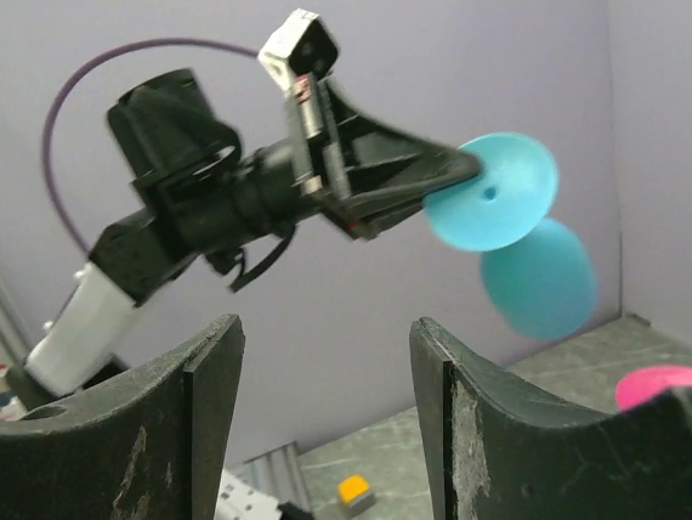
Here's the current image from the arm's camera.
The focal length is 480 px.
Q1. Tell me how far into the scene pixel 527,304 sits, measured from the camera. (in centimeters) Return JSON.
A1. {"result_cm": 32.4}

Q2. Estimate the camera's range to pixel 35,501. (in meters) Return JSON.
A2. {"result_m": 0.053}

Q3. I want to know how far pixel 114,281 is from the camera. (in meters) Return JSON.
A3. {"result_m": 0.363}

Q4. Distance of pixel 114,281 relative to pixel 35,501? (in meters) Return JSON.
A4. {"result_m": 0.342}

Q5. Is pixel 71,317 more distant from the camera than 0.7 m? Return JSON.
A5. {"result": false}

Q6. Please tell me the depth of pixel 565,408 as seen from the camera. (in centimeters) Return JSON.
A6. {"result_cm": 7.5}

